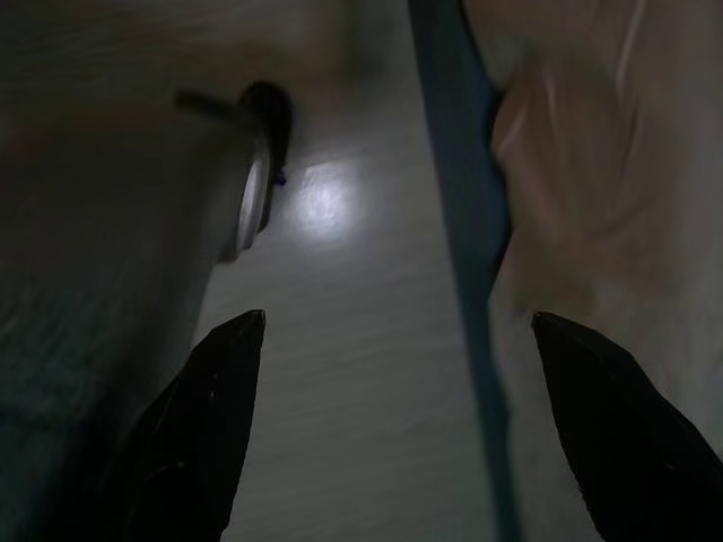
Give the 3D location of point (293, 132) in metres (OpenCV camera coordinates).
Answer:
(-0.084, -0.163, 0.559)

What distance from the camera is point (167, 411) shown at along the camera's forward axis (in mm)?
73

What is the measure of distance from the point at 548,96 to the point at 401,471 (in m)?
0.733

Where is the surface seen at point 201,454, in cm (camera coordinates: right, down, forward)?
(-2.4, 2.9, 6.9)

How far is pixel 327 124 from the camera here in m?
0.561

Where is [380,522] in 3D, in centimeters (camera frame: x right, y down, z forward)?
(3.4, 48.1, 85.4)

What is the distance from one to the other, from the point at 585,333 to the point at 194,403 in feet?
0.250

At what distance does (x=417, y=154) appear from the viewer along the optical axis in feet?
1.774

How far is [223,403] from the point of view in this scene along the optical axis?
8.0 cm

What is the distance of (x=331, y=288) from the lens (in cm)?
65.4

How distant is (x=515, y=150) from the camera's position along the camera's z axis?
1.161ft

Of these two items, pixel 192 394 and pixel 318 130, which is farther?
pixel 318 130

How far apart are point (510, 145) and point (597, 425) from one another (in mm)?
311

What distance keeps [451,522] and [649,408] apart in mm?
908

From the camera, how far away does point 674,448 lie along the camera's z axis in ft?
0.222

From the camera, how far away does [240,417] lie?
0.090 m

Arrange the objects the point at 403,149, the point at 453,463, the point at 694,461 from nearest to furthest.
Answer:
the point at 694,461
the point at 403,149
the point at 453,463

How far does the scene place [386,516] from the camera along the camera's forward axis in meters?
0.854

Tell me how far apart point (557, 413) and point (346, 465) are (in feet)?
2.658

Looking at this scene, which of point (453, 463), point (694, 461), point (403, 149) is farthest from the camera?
point (453, 463)

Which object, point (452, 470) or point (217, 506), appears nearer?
point (217, 506)

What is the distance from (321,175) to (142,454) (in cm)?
53.5
